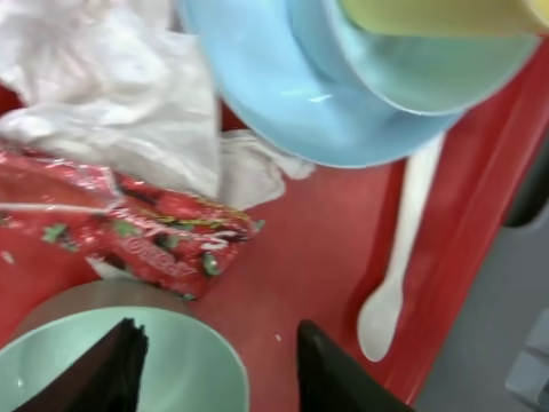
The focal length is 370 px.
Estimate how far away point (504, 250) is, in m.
0.242
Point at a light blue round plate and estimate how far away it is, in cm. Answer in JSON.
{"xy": [319, 118], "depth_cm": 18.7}
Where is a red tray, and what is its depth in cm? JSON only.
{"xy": [304, 274], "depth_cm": 21.9}
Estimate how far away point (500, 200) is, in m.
0.239
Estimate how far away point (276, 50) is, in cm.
17.1
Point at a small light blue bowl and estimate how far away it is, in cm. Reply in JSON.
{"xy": [434, 76], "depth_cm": 16.3}
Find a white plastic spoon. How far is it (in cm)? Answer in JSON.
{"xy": [375, 321], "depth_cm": 23.7}
